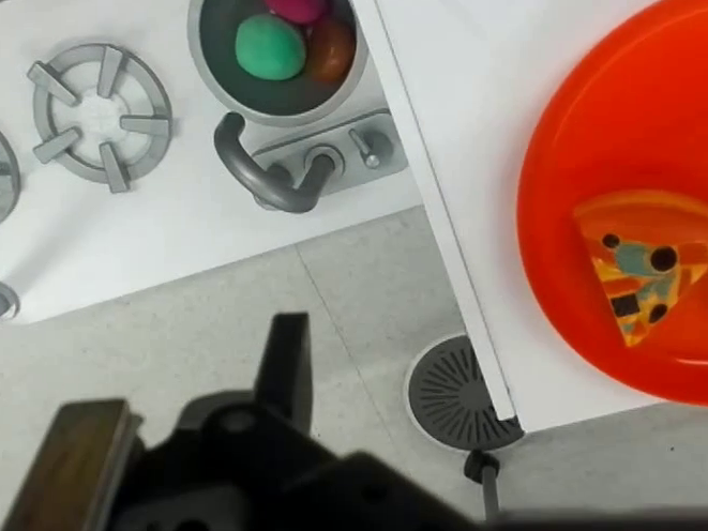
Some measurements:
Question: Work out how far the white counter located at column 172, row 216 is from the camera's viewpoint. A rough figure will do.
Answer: Estimated at 80 cm.

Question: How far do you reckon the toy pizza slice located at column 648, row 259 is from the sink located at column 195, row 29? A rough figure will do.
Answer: My estimate is 53 cm.

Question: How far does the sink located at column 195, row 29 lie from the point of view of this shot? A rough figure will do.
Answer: Somewhere near 73 cm.

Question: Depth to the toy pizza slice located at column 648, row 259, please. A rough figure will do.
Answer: It's roughly 32 cm from the lens.

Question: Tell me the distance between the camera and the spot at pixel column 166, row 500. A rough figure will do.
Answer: The camera is 11 cm from the spot at pixel column 166, row 500.

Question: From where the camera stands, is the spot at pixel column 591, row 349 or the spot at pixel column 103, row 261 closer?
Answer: It looks like the spot at pixel column 591, row 349 is nearer.

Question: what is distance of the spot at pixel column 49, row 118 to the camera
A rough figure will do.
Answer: 76 cm.

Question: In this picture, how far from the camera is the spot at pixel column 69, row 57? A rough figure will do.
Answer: I'd say 74 cm.

